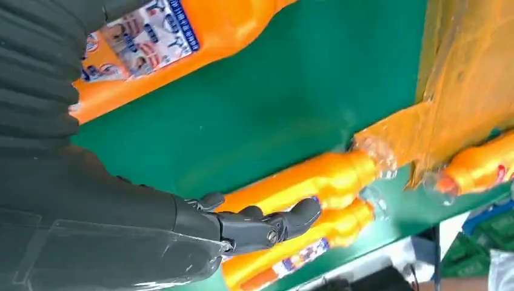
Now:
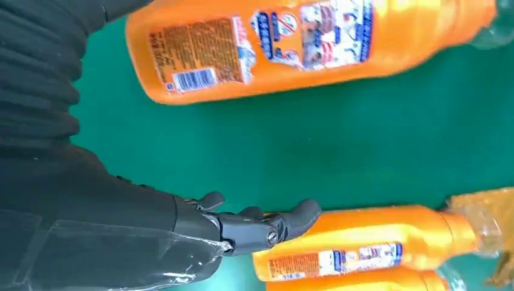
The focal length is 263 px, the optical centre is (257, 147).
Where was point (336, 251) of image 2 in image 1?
hidden
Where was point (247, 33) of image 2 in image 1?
hidden
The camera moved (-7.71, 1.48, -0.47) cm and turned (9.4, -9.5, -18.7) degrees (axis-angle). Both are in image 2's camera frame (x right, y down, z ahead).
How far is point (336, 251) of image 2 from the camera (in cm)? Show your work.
In image 1: hidden, so can't triangulate
Estimated depth ≈ 28.0 cm
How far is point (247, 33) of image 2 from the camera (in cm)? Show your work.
In image 1: hidden, so can't triangulate
Estimated depth ≈ 17.9 cm
